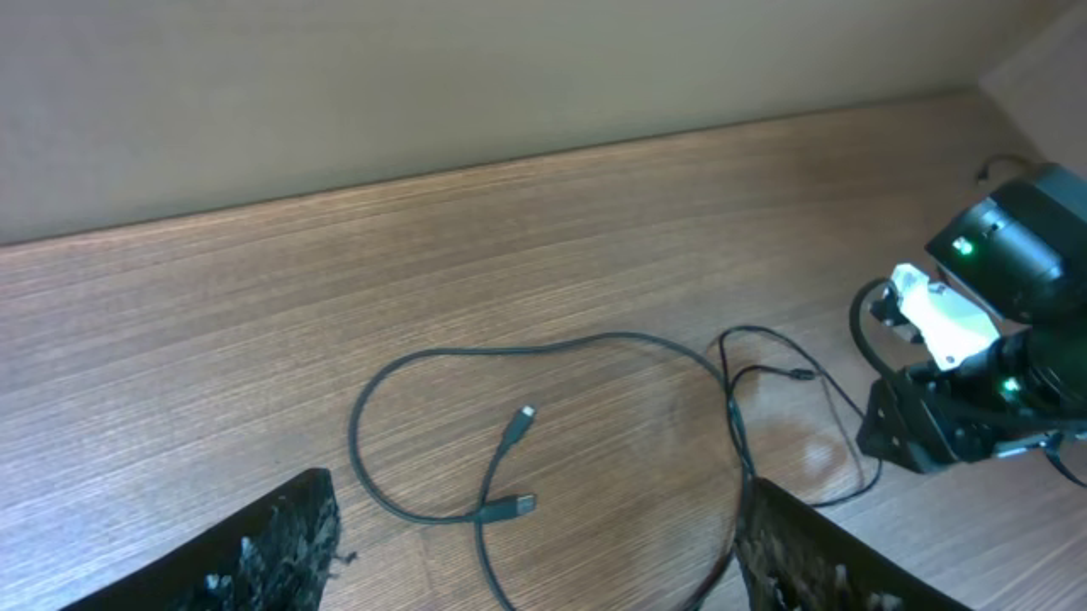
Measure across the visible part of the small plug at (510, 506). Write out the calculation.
Real size ~ 4.1 cm
Edges: (477, 515), (535, 501)
Apparent size = sqrt((535 - 477)**2 + (515 - 501)**2) = 60 px
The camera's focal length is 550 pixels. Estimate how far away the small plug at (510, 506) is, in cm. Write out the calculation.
Depth = focal length * real size / apparent size = 550 * 4.1 / 60 = 37.6 cm
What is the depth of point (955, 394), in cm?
34.7
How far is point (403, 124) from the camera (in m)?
0.45
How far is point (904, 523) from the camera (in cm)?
45.9
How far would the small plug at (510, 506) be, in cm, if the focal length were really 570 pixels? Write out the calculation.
Depth = focal length * real size / apparent size = 570 * 4.1 / 60 = 39.0 cm
